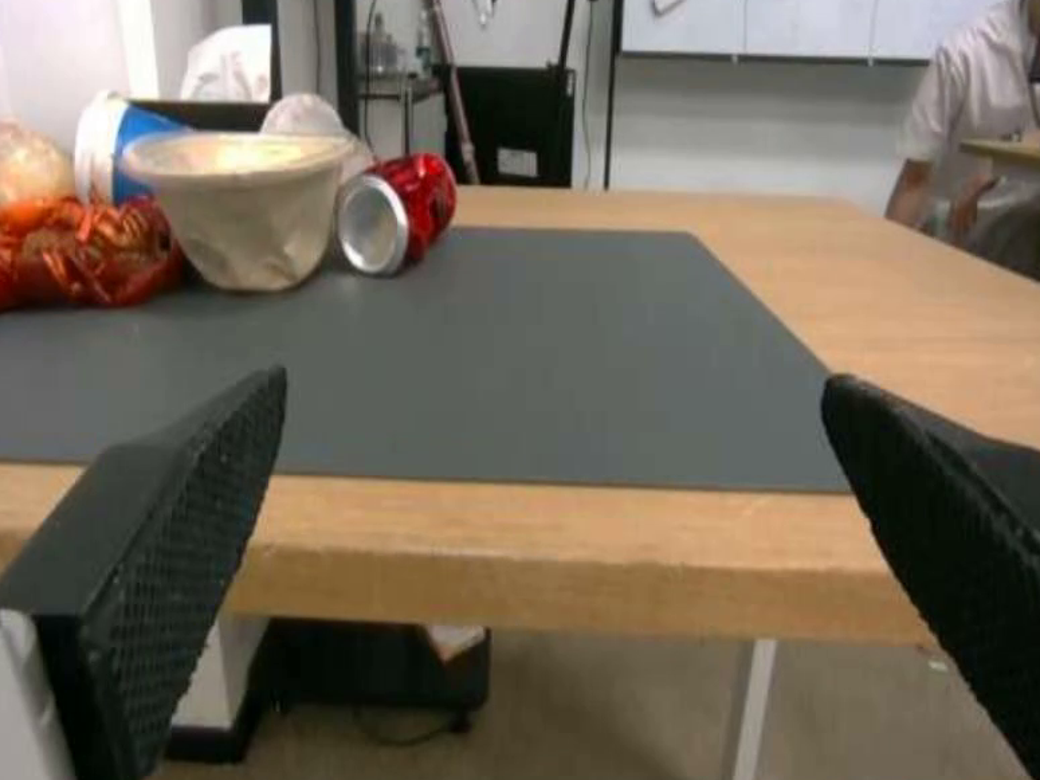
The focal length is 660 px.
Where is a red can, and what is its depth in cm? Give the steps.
Location: (397, 207)
Opposite edges: (373, 165), (420, 259)
Apparent span = sqrt((420 - 373)**2 + (259 - 165)**2) = 105 px
Real span ~ 7.7 cm
Distance = focal length * real span / apparent span = 660 * 7.7 / 105 = 48.4 cm
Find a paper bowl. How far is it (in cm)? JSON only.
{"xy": [246, 198], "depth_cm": 37.1}
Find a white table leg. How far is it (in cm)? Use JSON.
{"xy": [746, 721], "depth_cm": 91.3}
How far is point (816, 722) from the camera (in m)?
1.19
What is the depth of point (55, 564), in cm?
7.1
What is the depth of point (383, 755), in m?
1.11
